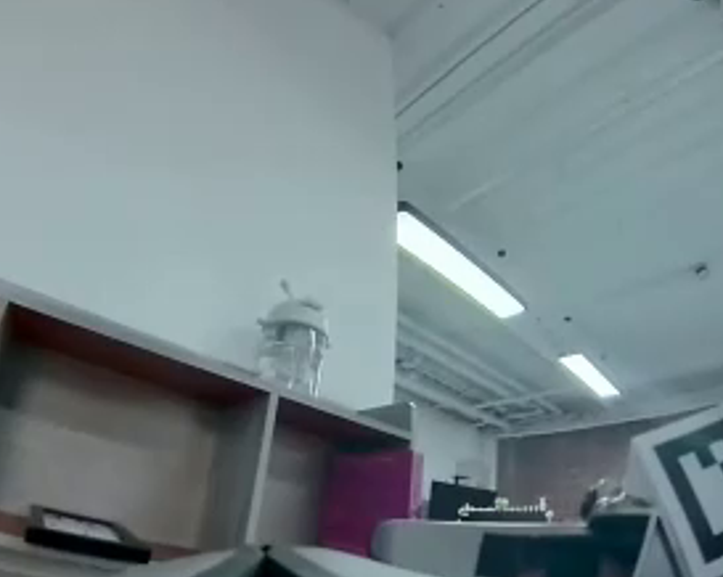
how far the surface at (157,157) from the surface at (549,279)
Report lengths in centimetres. 279.2 centimetres
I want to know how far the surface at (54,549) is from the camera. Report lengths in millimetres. 222 millimetres
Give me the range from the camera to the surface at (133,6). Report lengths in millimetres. 685 millimetres
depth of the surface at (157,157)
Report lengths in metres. 0.587 metres
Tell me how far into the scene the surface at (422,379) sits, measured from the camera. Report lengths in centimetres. 420.0 centimetres
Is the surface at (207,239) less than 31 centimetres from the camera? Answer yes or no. No
